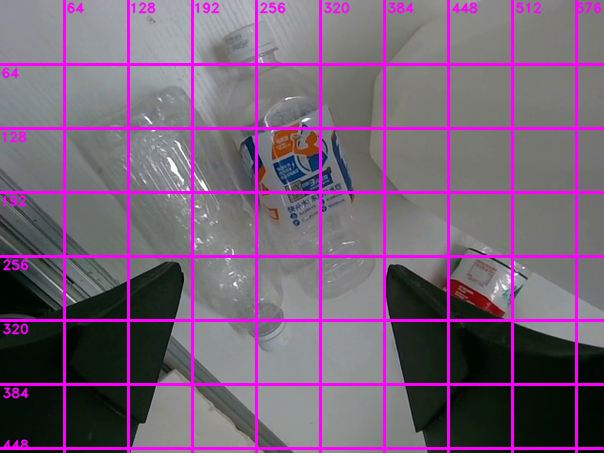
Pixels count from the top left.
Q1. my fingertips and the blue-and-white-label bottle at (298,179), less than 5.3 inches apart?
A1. yes

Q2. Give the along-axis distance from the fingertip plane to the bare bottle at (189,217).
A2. 2.8 inches

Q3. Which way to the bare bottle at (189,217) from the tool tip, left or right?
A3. left

